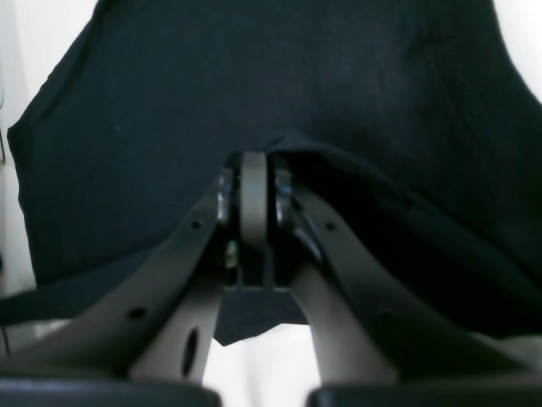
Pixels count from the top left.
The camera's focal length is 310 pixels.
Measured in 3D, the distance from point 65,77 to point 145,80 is 7.4 inches.
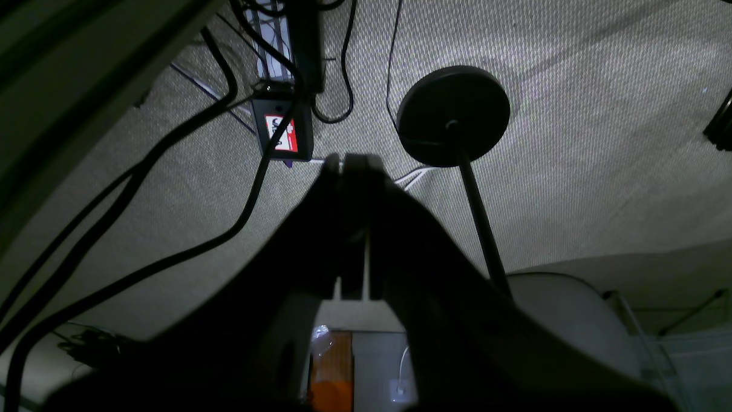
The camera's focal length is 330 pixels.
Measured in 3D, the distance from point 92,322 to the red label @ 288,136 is 60.3 inches.
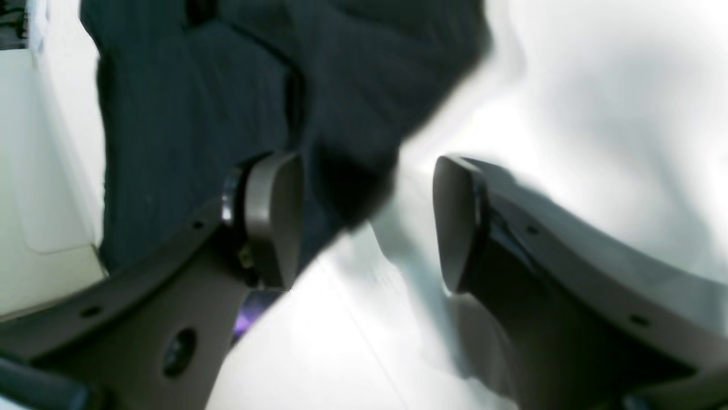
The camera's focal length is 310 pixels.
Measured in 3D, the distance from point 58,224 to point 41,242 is 1.7 inches.
